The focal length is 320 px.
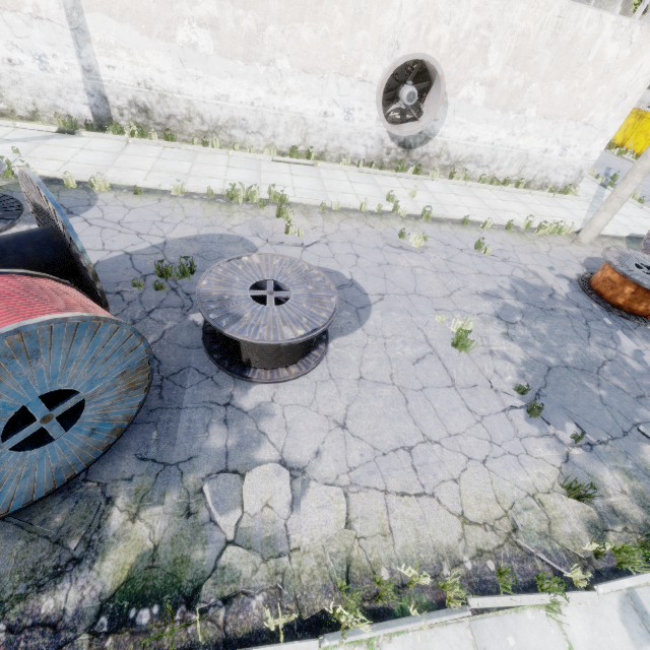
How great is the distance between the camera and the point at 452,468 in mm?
4312

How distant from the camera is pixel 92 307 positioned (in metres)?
3.06

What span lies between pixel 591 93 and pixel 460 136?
15.6ft

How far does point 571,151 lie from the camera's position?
13.1 metres

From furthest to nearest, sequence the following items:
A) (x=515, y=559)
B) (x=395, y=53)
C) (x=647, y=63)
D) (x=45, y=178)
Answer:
1. (x=647, y=63)
2. (x=395, y=53)
3. (x=45, y=178)
4. (x=515, y=559)

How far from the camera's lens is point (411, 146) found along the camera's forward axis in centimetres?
1216

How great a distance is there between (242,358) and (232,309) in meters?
0.77

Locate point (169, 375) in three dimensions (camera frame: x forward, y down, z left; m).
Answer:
(4.59, 0.71, 2.20)

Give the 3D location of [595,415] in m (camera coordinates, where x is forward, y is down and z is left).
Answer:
(5.41, 1.51, -4.50)

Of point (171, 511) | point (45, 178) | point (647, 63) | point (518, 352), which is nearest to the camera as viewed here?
point (171, 511)

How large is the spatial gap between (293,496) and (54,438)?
8.05ft

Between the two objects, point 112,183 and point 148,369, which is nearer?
point 148,369

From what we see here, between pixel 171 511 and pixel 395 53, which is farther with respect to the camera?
pixel 395 53

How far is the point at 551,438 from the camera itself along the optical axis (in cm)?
494

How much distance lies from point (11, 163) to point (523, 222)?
14448 mm

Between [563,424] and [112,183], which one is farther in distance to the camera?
[112,183]

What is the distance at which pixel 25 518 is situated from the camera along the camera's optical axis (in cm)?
315

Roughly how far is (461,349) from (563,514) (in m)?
2.63

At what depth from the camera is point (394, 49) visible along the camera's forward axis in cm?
1005

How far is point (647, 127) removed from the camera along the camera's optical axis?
23.6 m

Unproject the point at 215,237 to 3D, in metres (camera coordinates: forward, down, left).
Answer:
(7.27, -1.96, 2.44)

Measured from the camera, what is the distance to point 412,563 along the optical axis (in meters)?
3.48

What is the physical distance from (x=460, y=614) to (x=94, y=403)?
13.5ft
